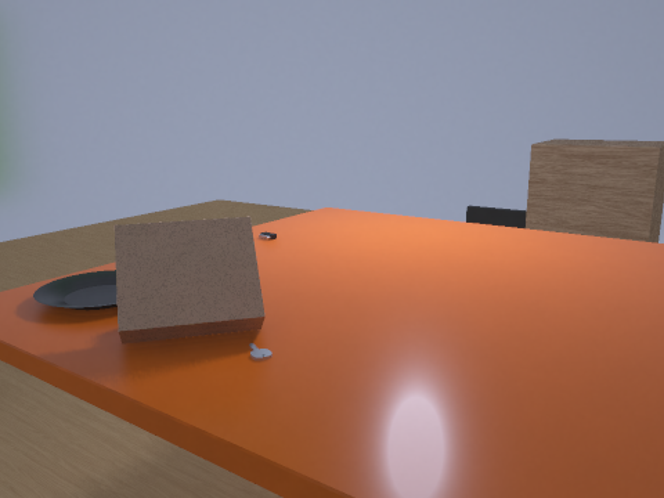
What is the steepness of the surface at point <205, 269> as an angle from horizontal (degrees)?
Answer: roughly 51 degrees
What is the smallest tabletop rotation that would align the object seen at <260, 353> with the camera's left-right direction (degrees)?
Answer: roughly 61 degrees
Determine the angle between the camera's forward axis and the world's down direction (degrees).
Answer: roughly 76 degrees
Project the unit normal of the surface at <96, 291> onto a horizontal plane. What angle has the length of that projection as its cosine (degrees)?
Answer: roughly 89 degrees
